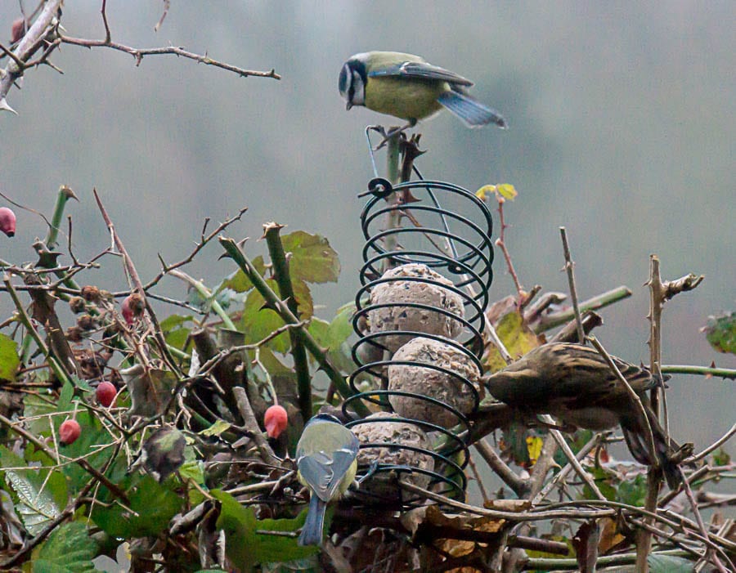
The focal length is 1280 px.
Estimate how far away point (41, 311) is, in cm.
74.4
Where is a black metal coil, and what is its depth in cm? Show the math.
Location: (372, 350)
Endpoints: (409, 507), (431, 181)
Apparent size = sqrt((431 - 409)**2 + (507 - 181)**2) = 327 px
Physical size ~ 21.2 cm
Distance from the camera = focal length * physical size / apparent size = 1280 * 21.2 / 327 = 83.0 cm
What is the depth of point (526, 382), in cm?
75.0
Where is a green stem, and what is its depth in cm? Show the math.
Location: (293, 308)
Endpoints: (272, 223), (310, 416)
Apparent size = sqrt((310 - 272)**2 + (416 - 223)**2) = 197 px
Physical size ~ 12.1 cm
Distance from the camera = focal length * physical size / apparent size = 1280 * 12.1 / 197 = 78.6 cm
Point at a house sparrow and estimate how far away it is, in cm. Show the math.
Location: (587, 398)
Endpoints: (513, 362), (690, 447)
Apparent size = sqrt((690 - 513)**2 + (447 - 362)**2) = 196 px
Physical size ~ 11.5 cm
Distance from the camera = focal length * physical size / apparent size = 1280 * 11.5 / 196 = 75.1 cm
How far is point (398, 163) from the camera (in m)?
0.88
